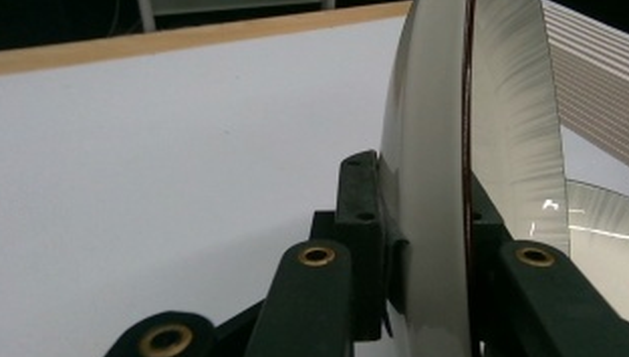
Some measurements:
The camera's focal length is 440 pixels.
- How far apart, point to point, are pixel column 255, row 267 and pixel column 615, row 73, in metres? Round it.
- Approximately 0.46 m.
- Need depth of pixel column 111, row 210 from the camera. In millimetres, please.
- Approximately 277 mm.
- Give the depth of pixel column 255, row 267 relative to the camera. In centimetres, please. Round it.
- Approximately 25 cm.
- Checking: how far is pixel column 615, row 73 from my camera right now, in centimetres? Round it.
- Approximately 46 cm.
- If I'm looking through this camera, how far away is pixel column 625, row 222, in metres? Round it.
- Approximately 0.24 m.
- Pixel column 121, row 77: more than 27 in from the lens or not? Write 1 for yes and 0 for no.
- 0
